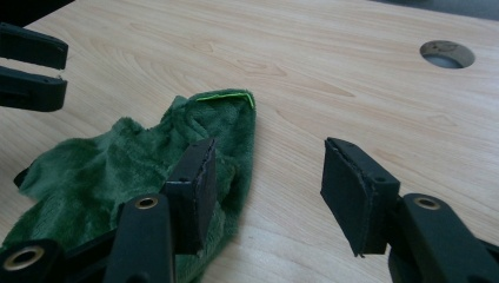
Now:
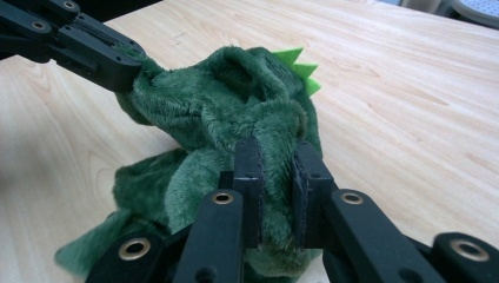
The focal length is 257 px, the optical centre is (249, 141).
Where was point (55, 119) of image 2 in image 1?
out of view
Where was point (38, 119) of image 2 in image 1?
out of view
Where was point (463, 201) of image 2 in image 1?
hidden
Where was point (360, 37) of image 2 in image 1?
[265, 30]
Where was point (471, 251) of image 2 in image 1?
on the gripper
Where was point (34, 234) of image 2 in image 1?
out of view
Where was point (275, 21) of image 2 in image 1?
[176, 25]
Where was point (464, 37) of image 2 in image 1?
[364, 16]
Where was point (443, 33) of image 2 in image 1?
[345, 15]
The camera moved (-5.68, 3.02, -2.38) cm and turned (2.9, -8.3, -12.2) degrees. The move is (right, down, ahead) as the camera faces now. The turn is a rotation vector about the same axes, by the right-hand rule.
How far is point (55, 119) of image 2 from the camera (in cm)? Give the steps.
Match in image 1: out of view, so can't triangulate
Depth by eye ≈ 27.7 cm
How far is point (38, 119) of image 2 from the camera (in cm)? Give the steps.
Match in image 1: out of view, so can't triangulate
Depth by eye ≈ 28.0 cm
